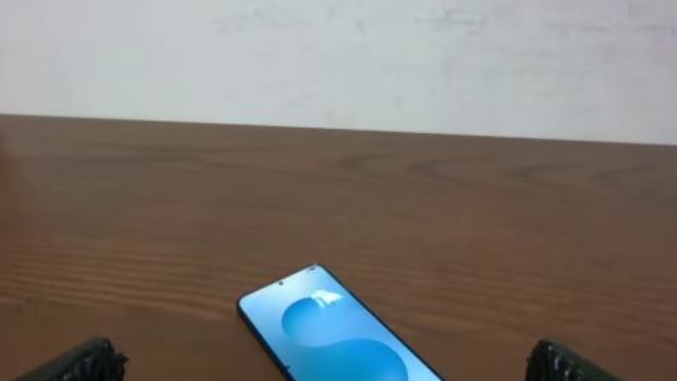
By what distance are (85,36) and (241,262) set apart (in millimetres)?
411

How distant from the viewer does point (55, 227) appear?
1.358 ft

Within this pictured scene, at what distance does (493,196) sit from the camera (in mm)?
479

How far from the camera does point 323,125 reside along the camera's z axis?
617mm

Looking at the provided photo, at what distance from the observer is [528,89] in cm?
57.7

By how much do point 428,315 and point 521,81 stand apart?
0.366 m

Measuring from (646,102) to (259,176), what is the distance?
0.483 m

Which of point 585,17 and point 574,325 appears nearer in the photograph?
point 574,325

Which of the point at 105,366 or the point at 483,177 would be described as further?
the point at 483,177

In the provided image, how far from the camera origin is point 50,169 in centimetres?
50.8

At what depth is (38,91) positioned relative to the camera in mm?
626

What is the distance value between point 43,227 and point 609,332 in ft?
1.559

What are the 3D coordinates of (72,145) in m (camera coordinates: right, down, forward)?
(-0.331, -0.056, 0.564)

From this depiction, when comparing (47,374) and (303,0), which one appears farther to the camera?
(303,0)

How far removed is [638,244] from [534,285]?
126 millimetres

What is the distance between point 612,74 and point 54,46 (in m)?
0.705

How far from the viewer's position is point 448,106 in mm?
594

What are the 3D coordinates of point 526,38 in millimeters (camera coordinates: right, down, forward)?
(221, -178, 549)

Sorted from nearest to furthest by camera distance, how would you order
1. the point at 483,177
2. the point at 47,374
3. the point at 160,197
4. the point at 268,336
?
the point at 47,374 → the point at 268,336 → the point at 160,197 → the point at 483,177

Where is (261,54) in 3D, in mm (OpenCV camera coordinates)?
(-97, -170, 577)

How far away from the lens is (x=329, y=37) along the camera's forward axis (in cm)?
56.1

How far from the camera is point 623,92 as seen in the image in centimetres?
57.3

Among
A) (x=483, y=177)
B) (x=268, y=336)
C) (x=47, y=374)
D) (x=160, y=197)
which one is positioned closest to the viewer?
(x=47, y=374)
